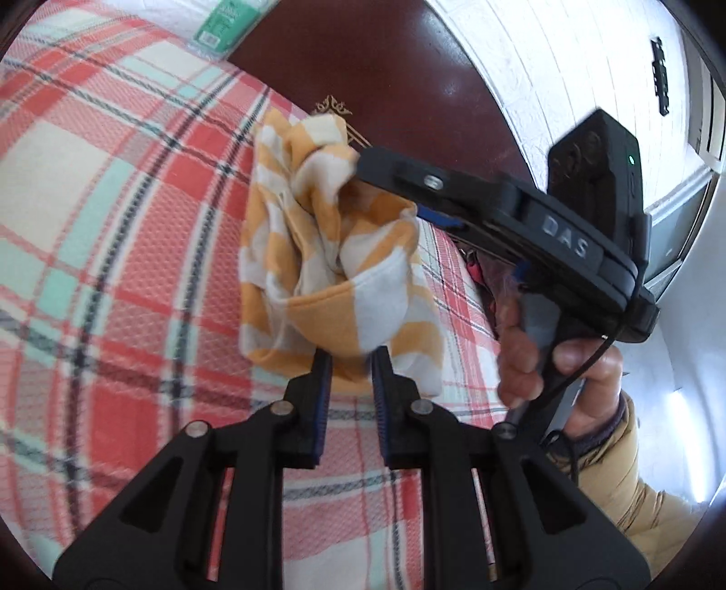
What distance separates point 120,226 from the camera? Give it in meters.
~0.102 m
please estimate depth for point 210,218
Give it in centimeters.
~15.1 cm
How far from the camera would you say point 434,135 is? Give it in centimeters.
~38.7 cm
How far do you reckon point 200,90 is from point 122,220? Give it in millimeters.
~176 mm
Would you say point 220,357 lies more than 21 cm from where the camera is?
no
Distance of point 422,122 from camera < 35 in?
yes
